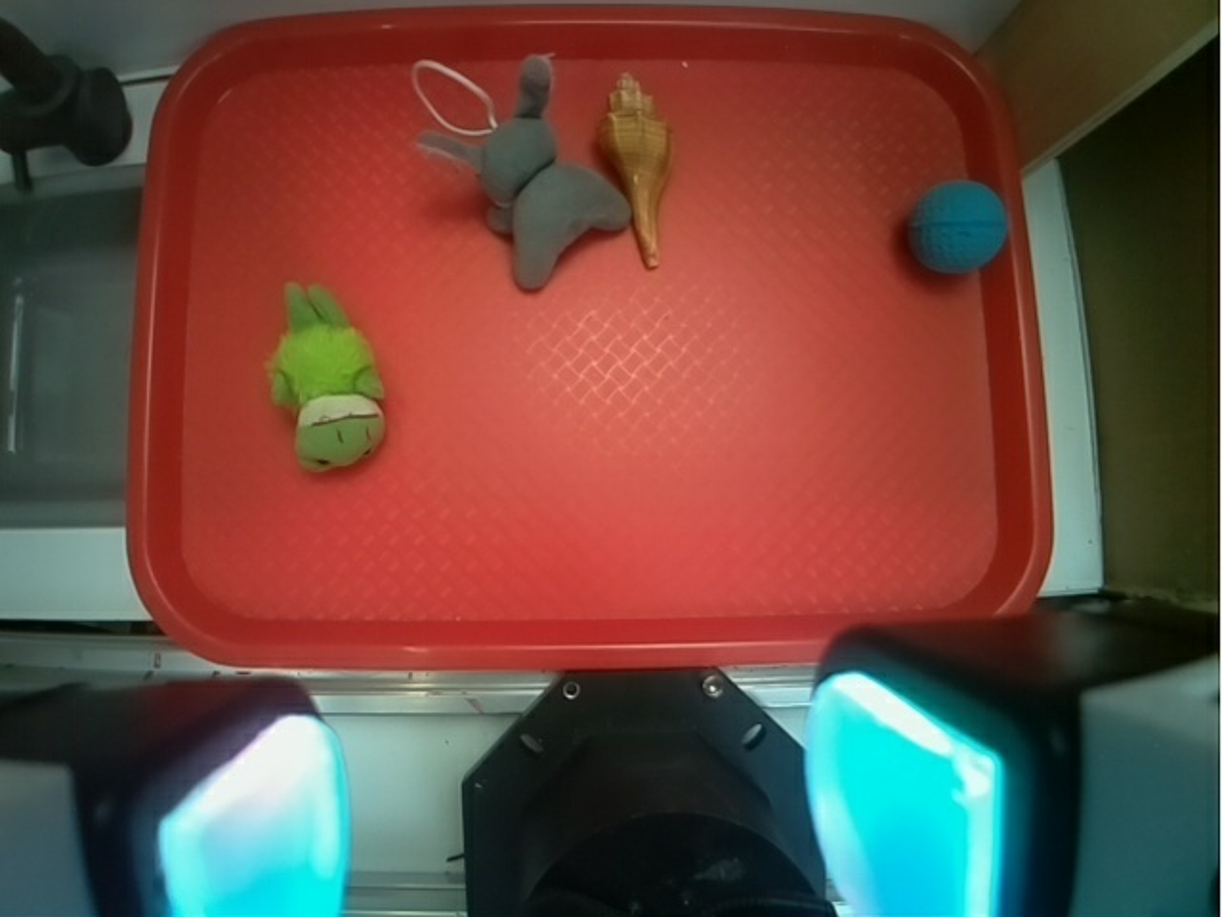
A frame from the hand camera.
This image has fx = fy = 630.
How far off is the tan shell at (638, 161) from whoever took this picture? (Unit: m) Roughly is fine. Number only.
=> 0.27
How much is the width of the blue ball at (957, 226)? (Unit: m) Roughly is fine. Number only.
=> 0.04
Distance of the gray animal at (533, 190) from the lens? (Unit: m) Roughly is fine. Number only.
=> 0.25
